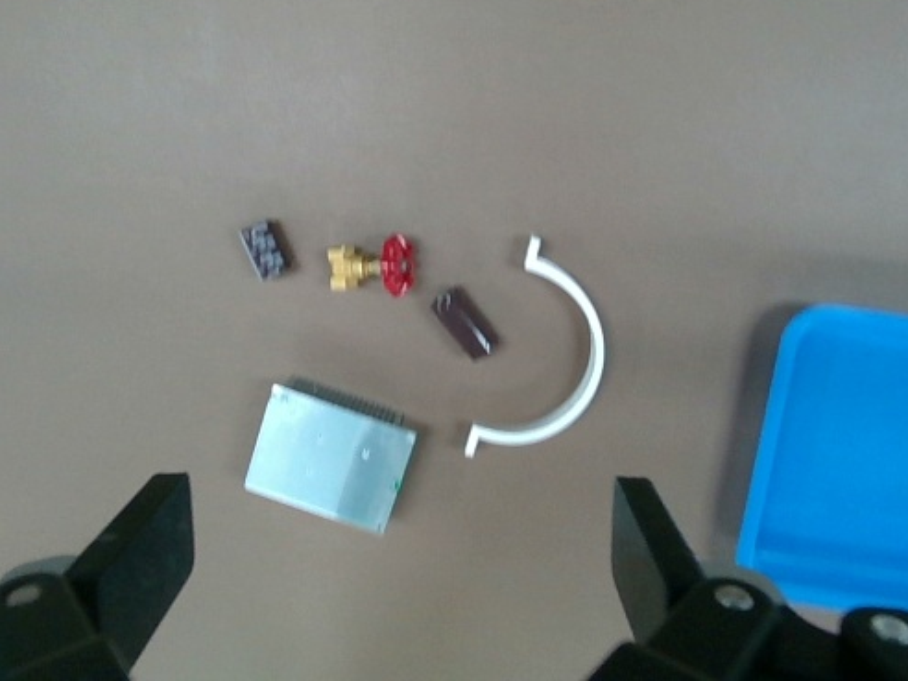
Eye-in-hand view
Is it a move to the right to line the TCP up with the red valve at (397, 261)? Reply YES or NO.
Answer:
NO
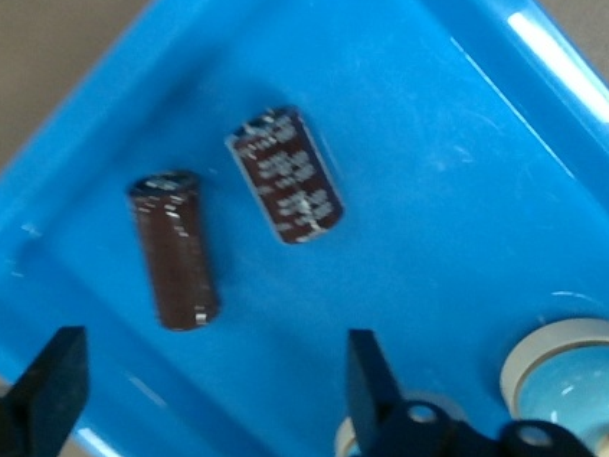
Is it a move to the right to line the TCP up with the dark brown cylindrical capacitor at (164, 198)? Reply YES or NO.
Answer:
NO
